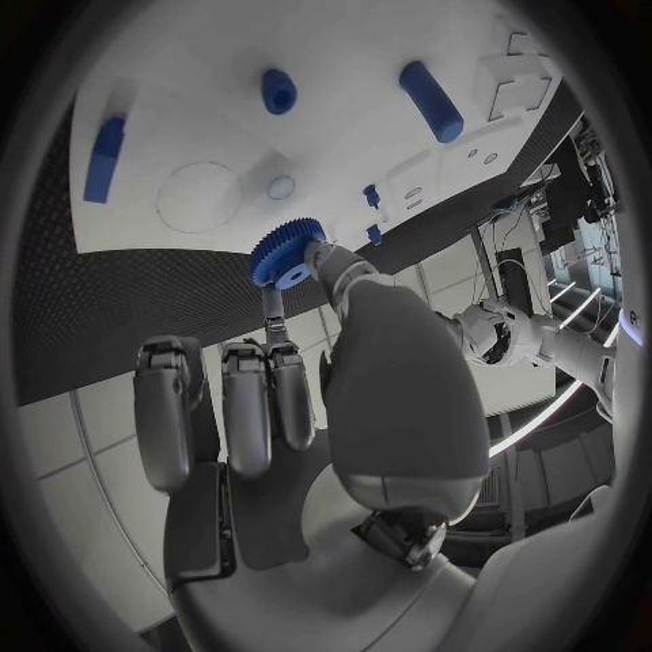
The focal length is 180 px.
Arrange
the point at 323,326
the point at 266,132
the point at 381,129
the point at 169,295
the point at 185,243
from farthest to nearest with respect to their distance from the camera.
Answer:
the point at 323,326
the point at 169,295
the point at 185,243
the point at 381,129
the point at 266,132

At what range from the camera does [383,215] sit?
0.223m

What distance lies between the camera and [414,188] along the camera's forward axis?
0.609 ft

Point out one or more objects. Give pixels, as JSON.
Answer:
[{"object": "board", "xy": [205, 136]}, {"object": "gear", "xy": [285, 250]}]

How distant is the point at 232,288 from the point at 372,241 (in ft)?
0.796

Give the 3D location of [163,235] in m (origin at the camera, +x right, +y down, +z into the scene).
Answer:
(-0.129, -0.059, 0.110)

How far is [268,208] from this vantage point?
14.8cm

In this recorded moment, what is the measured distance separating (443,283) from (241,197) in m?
1.499

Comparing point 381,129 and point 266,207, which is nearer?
point 381,129

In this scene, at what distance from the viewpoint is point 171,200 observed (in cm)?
8.8

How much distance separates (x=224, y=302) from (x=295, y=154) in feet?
0.955

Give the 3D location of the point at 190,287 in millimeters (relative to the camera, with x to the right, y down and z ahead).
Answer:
(-180, -43, 213)

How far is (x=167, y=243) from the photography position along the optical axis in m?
0.121

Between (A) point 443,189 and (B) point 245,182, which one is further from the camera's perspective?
(A) point 443,189

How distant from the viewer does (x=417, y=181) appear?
0.173m

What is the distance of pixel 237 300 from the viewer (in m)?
0.359

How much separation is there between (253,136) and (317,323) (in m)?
1.171

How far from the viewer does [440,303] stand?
1.249 m
